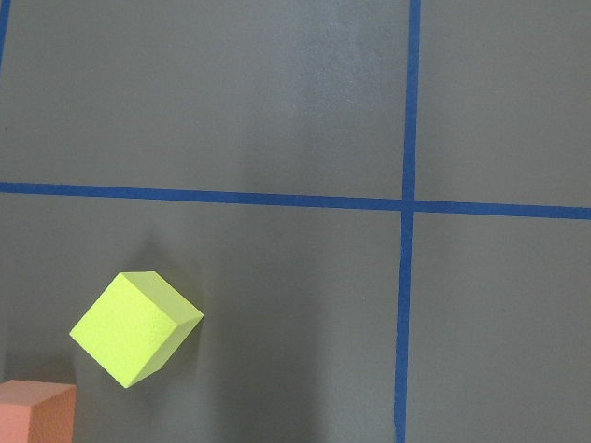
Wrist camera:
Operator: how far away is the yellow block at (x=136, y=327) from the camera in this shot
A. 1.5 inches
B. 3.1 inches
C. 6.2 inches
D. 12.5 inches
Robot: D.
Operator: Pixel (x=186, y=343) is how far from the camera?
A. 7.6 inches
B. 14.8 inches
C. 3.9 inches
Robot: B.
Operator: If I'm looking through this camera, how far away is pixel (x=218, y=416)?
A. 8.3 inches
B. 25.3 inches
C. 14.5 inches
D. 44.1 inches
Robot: C.
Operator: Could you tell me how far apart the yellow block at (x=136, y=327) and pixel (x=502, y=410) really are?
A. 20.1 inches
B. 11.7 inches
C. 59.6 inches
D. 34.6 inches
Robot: B.
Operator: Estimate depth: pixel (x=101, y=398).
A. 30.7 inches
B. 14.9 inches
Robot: B.
